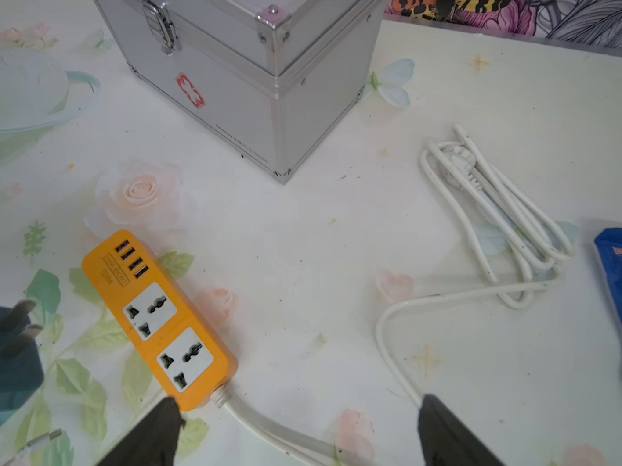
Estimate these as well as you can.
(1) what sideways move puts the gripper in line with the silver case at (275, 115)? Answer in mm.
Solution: 22 mm to the left
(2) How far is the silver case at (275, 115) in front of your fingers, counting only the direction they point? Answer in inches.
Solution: 7.8 in
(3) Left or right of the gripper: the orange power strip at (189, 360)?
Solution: Left
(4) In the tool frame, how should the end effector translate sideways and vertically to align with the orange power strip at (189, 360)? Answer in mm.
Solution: 87 mm to the left, then 95 mm down
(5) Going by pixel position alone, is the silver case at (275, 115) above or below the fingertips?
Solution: Above
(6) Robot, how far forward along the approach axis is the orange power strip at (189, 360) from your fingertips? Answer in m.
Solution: 0.105 m
